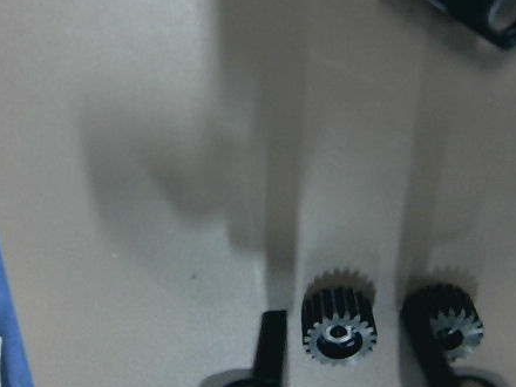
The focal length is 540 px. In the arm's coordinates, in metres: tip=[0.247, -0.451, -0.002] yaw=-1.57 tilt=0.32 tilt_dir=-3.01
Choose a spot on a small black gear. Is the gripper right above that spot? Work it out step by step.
Small black gear: at (339, 334)
Spot straight below the gripper: (343, 343)
Offset right in the picture ≈ -0.001 m
Offset up in the picture ≈ 0.004 m
Picture right, in the arm's axes = (cos(yaw), sin(yaw)) = (cos(-1.57), sin(-1.57)) = (0.001, -1.000)
Picture up, in the arm's axes = (-sin(yaw), cos(yaw)) = (1.000, 0.001)
Move = offset right × picture right + offset up × picture up = -0.001 × (0.001, -1.000) + 0.004 × (1.000, 0.001) = (0.004, 0.001) m
New position = tip + move = (0.247, -0.451) + (0.004, 0.001) = (0.251, -0.450) m
Distance to move = √(0.004² + 0.001²) = 0.004 m
Lined up (within 0.02 m)? 0.004 < 0.02, so yes
